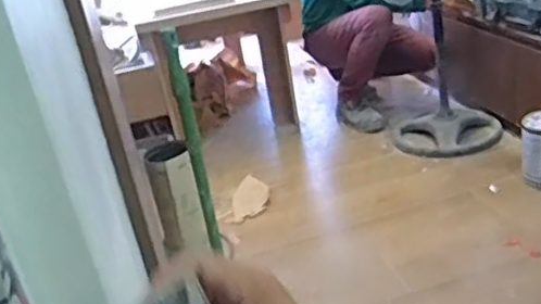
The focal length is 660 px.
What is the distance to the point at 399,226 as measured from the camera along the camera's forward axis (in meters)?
1.975

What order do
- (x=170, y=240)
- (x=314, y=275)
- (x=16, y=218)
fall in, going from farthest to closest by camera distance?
(x=314, y=275) → (x=170, y=240) → (x=16, y=218)

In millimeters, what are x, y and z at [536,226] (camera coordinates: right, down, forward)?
(760, 212, 1827)

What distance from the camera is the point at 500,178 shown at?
82.27 inches

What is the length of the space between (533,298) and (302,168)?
1300 mm

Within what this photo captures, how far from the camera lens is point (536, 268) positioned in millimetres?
1610

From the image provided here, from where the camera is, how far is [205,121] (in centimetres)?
296.7

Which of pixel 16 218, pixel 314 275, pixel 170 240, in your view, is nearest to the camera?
pixel 16 218

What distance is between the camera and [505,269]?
1651 millimetres

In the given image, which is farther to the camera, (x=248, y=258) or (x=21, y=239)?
(x=248, y=258)

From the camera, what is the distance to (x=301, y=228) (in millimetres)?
2121

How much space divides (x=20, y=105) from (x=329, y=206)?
2.097 m

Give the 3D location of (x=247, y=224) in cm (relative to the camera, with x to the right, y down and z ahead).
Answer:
(-7.4, 23.6, 215.9)

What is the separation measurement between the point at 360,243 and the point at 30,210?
1621 mm

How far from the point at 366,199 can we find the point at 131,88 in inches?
44.83

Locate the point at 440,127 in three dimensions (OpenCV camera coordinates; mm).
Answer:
(643, -92, 2458)

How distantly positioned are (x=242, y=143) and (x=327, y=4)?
27.25 inches

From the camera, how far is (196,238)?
141.9 cm

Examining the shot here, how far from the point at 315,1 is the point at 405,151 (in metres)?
0.728

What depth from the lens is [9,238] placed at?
1.288ft

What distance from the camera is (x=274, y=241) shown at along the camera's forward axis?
198.9 centimetres

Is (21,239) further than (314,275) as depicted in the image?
No

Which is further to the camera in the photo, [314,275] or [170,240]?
[314,275]
